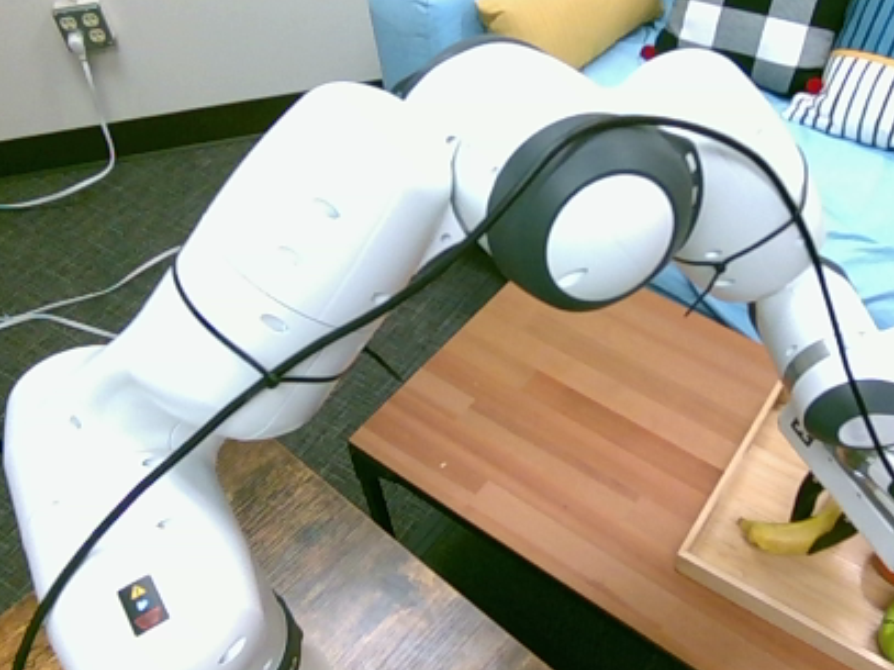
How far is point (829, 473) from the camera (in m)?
0.909
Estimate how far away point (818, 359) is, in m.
0.747
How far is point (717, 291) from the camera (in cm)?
59.2
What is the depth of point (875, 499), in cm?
86.0
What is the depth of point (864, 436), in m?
0.741
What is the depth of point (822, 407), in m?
0.732
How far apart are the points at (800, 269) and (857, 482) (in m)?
0.393
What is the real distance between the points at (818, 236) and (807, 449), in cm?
42.9
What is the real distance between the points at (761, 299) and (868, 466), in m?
0.330
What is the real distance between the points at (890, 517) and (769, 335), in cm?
22.3
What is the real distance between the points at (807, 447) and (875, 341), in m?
0.225
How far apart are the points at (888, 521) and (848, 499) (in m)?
0.049
